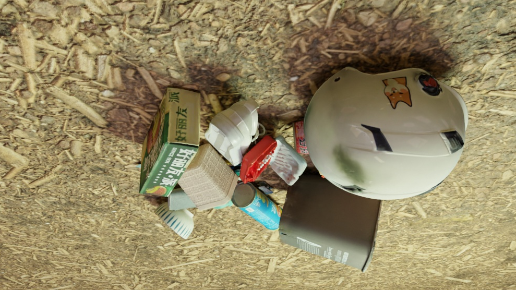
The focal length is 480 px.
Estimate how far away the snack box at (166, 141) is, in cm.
90.3
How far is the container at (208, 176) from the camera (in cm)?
102.7
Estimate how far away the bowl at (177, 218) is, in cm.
130.0
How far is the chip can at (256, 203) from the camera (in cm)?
126.5
